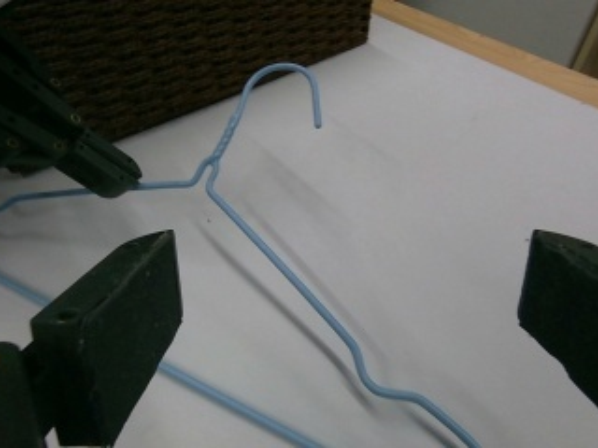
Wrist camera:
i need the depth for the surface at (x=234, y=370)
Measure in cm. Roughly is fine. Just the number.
21
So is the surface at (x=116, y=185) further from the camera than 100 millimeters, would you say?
Yes
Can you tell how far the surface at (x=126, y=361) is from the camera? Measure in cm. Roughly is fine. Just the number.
7
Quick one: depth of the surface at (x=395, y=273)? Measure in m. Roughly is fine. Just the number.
0.25
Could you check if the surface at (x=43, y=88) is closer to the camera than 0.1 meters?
No
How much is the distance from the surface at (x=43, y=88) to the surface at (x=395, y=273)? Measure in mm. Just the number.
224
